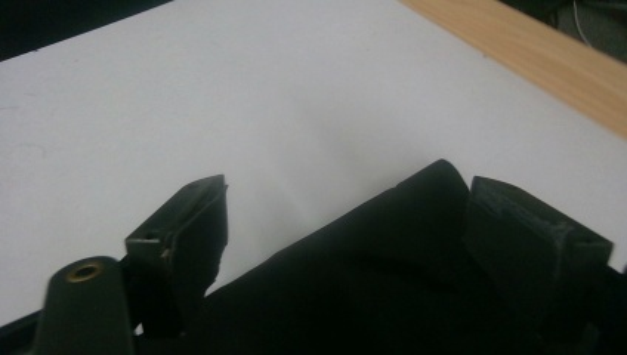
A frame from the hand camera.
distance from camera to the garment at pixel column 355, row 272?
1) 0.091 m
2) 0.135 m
2)
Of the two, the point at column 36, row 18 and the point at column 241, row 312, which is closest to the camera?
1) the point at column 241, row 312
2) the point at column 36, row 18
1)
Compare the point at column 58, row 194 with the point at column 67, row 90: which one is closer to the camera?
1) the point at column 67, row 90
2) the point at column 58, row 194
2)
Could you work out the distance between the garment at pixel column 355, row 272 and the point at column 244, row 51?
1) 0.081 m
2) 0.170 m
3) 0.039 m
2)
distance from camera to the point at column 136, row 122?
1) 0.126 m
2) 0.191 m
2)
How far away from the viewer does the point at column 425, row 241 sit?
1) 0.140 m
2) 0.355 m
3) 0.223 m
1)
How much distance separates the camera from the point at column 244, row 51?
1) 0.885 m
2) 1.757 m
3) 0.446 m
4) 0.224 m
4)
